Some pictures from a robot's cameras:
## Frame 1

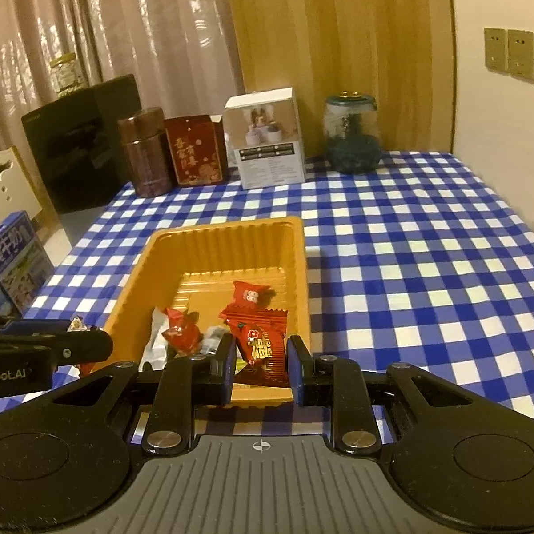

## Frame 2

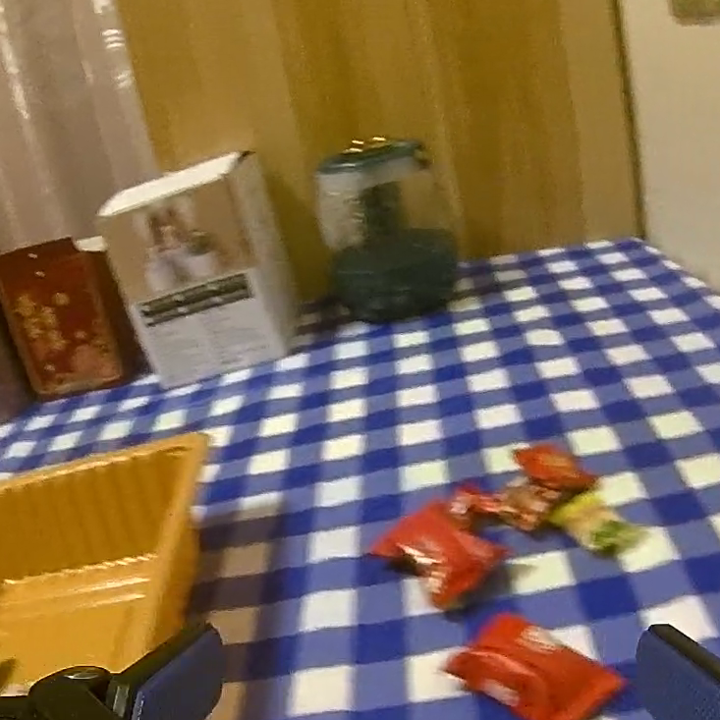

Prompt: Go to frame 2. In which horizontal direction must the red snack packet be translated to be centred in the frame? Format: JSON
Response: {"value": "left"}

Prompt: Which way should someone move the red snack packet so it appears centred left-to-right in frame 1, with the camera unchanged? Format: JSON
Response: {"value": "right"}

